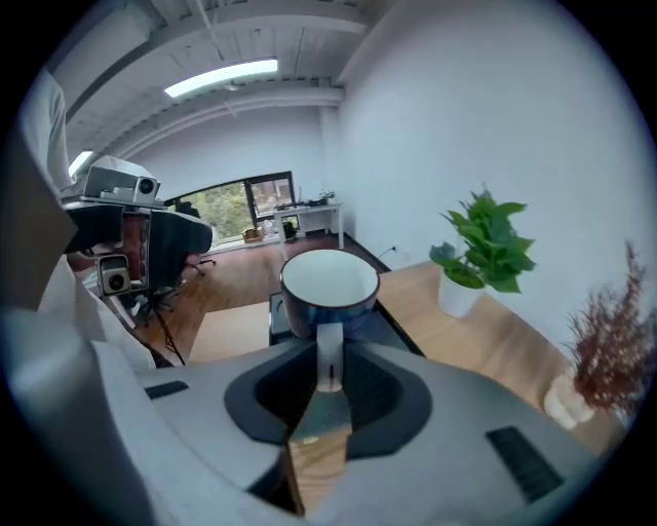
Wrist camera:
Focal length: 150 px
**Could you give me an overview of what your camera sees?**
I'm in a bright room with white walls, a wooden floor and strip lights on the ceiling. Right in front of me is a dark blue cup with a pale inside, and to the right a leafy green plant in a white pot and some dried reddish stems stand on a wooden surface. In the background there are windows and a white table.

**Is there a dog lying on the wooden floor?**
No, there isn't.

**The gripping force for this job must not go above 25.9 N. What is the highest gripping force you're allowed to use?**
The highest gripping force I'm allowed to use is 25.9 N.

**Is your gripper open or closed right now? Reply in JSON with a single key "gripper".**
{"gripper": "closed"}

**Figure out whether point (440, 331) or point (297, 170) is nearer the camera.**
point (440, 331)

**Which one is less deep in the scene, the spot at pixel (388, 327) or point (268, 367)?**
point (268, 367)

